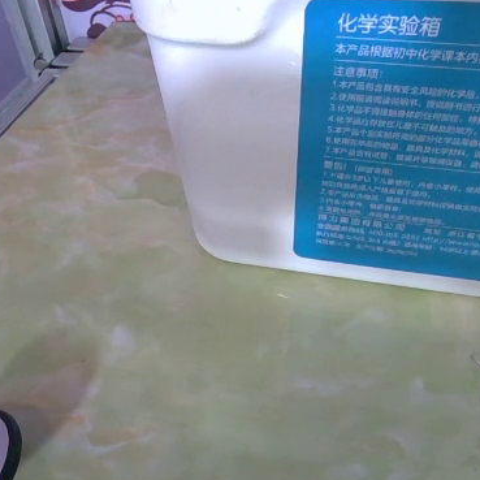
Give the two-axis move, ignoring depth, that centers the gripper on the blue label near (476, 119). 67 mm to the right, 43 mm up
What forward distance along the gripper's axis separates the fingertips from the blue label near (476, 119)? 85 mm
